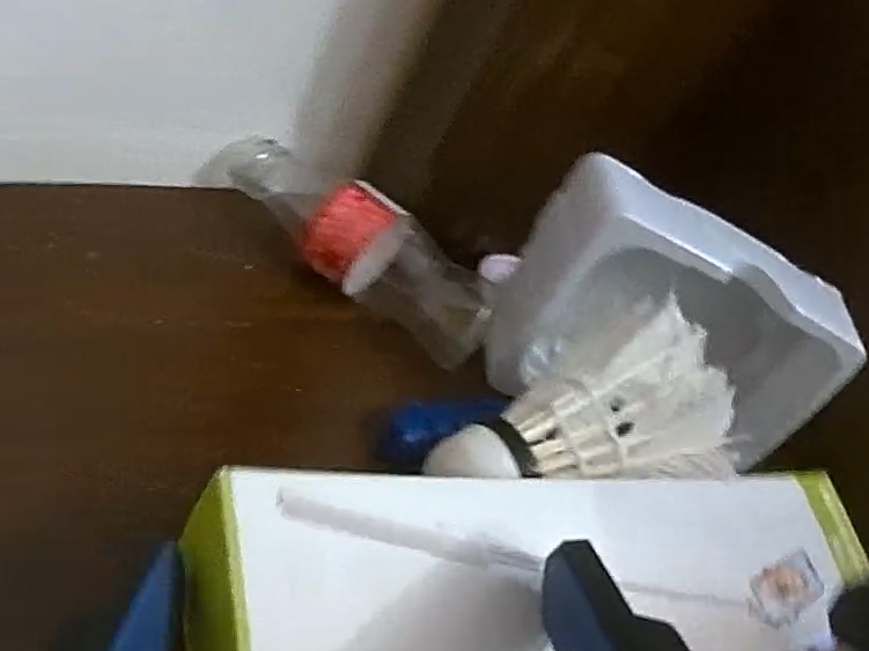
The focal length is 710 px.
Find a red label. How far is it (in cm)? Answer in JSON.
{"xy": [353, 215], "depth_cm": 20.6}
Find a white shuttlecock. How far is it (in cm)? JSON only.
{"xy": [635, 398], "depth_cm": 16.8}
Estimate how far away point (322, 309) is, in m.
0.216
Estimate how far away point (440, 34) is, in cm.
20.6
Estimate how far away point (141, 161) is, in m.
0.218
